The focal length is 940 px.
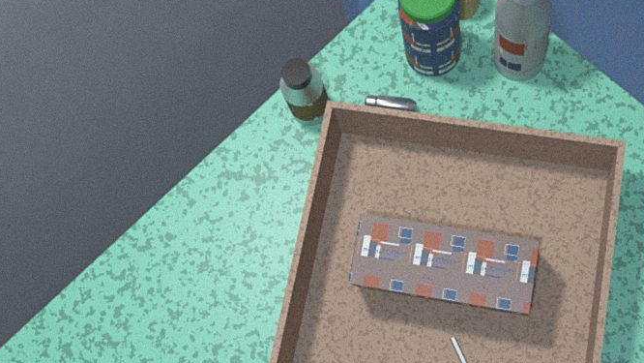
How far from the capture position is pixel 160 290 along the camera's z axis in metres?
1.01

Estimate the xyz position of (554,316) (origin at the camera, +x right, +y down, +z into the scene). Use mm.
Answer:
(232, 134, 932)

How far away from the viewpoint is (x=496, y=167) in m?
0.99

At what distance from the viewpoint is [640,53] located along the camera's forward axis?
1918mm

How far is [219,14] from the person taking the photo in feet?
4.53

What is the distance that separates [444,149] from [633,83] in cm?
104.1

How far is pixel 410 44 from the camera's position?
976 mm

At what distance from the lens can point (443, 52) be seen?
0.98m

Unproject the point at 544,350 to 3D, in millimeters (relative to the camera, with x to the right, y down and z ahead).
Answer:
(220, 167, 923)

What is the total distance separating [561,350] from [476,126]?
0.24 meters

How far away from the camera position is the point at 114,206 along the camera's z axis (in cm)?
155.8

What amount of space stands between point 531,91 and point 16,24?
23.27 inches

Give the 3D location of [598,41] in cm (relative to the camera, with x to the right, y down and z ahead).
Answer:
(57.6, -29.3, 194.1)

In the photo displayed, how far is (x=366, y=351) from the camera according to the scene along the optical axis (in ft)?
3.12

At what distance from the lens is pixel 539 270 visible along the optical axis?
94.8 centimetres

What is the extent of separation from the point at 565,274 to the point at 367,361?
0.22 metres
